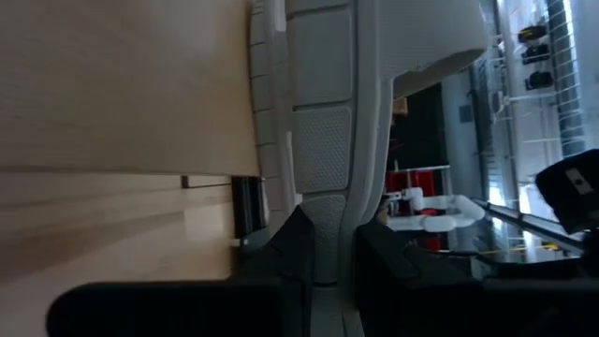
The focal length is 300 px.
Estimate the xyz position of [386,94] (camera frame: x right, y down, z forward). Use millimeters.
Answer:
(24, -22, 87)

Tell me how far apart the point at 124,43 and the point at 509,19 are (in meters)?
5.010

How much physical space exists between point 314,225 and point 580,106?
13.344ft

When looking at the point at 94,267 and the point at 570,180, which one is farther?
the point at 570,180

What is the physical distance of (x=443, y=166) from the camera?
4155mm

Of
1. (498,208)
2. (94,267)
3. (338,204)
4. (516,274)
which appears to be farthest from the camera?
(498,208)

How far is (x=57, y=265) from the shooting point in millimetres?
224

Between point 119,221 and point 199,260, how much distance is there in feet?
0.432

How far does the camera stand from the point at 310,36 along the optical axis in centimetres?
8.5

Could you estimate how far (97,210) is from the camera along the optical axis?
10.15 inches

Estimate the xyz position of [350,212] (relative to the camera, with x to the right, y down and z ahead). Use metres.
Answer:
(0.014, 0.012, 0.088)

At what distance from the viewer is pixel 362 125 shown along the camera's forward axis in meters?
0.087

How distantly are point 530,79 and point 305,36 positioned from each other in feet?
15.320

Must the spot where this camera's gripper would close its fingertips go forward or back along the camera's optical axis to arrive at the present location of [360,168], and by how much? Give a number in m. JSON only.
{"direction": "back", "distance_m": 0.022}

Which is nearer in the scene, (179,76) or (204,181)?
(179,76)

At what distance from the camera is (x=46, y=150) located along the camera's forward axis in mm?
92

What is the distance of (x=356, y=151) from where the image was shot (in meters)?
0.087

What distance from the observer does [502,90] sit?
3973 millimetres

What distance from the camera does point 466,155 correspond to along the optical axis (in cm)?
418.3

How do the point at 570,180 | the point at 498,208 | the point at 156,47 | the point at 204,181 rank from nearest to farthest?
1. the point at 156,47
2. the point at 570,180
3. the point at 204,181
4. the point at 498,208

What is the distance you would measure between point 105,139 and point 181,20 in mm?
82

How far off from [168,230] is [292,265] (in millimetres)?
312

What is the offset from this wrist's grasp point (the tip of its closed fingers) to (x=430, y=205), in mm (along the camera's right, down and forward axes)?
(890, 220, 1985)

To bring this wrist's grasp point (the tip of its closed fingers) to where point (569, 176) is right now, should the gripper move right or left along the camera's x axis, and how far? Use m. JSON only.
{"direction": "right", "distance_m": 0.254}

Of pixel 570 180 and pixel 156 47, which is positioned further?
pixel 570 180

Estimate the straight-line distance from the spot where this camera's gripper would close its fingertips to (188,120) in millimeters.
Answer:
96

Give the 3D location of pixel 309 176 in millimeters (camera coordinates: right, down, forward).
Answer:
(2, 2, 88)
